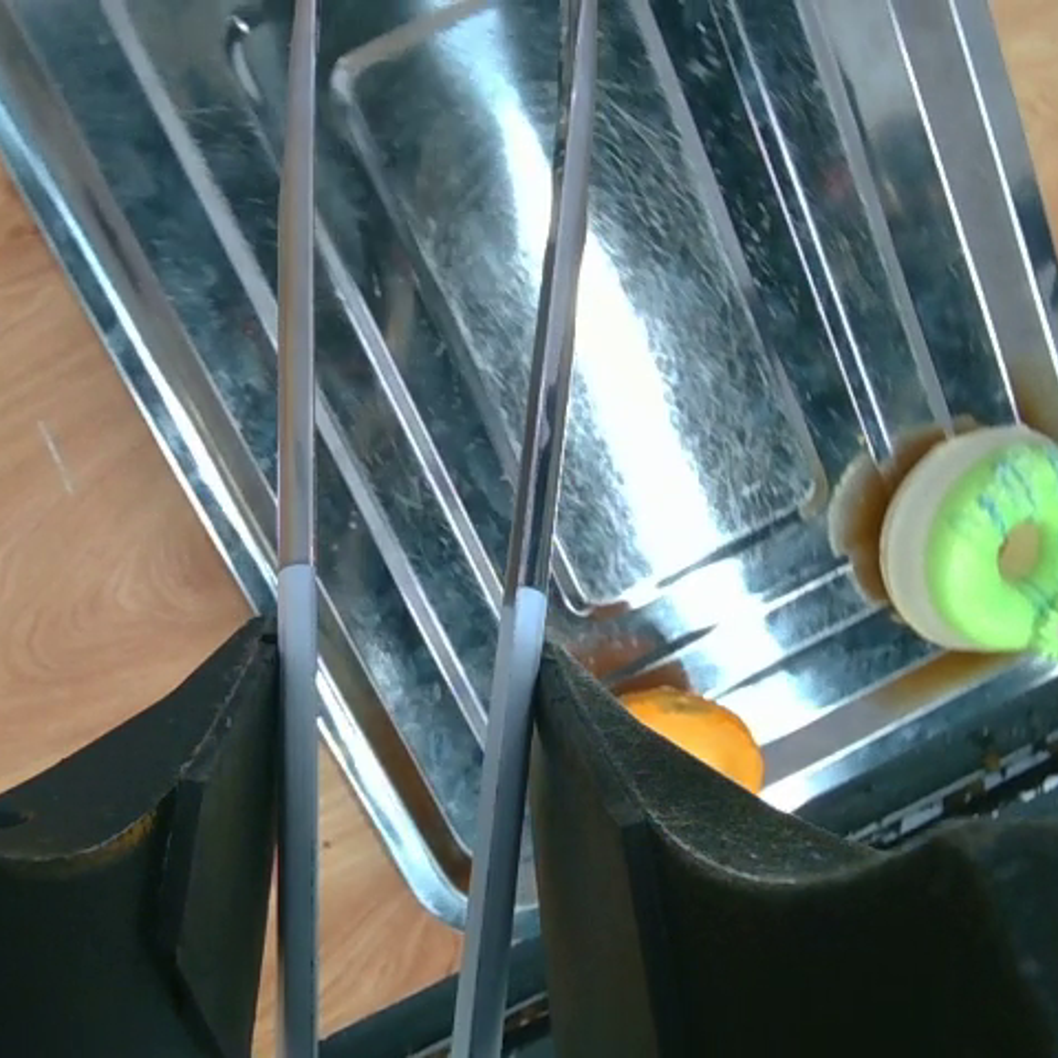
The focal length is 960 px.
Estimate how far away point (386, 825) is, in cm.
29.6
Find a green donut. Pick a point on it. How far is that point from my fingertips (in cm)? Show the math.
Where the fingertips would meet: at (411, 657), depth ≈ 14.9 cm
Green donut: at (999, 490), depth ≈ 26.9 cm
Forward = object depth − fingertip depth = 26.9 − 14.9 = 12.0 cm
Right of the fingertips ≈ 16.7 cm
Down from the fingertips ≈ -3.2 cm
Total distance = √(forward² + right² + down²) = √(12.0² + 16.7² + (-3.2)²) = 20.8 cm
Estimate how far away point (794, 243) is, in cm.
28.0
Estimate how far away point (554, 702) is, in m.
0.113
